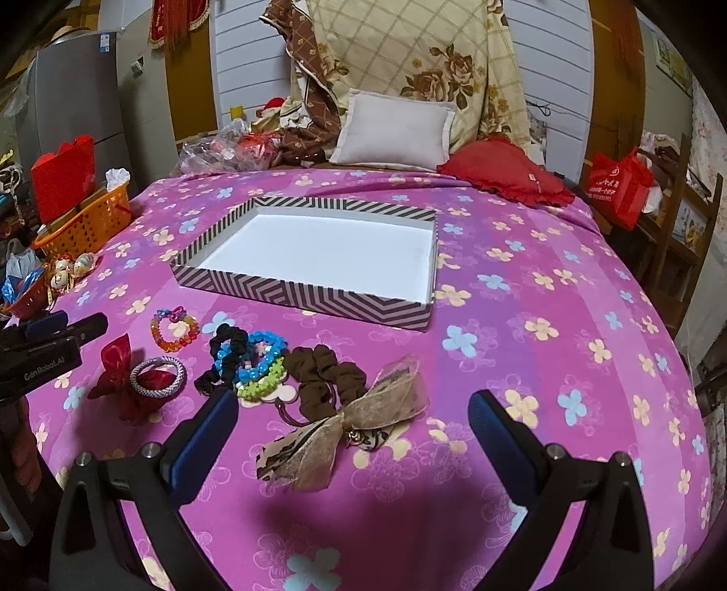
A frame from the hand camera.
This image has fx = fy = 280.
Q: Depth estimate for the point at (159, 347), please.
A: 25.6 cm.
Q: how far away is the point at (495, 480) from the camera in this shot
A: 15.6 cm.
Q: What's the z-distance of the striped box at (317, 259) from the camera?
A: 36.5 cm.
